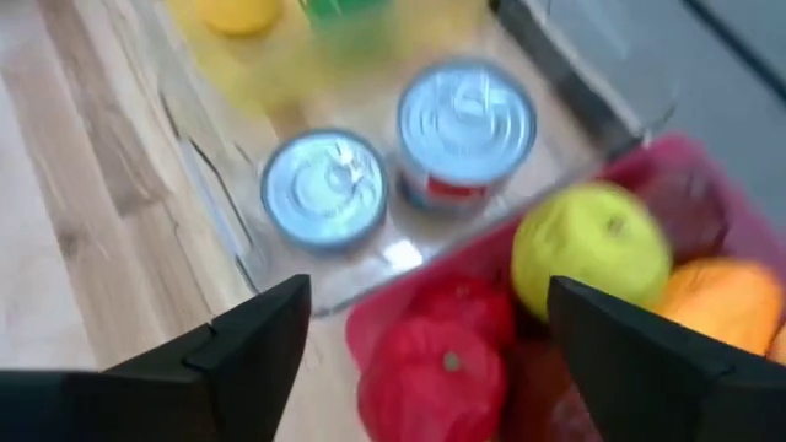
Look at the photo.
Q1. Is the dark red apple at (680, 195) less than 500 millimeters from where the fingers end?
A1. yes

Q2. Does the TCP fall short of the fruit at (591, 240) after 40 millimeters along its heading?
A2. yes

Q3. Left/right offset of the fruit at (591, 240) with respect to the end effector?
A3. right: 83 millimeters

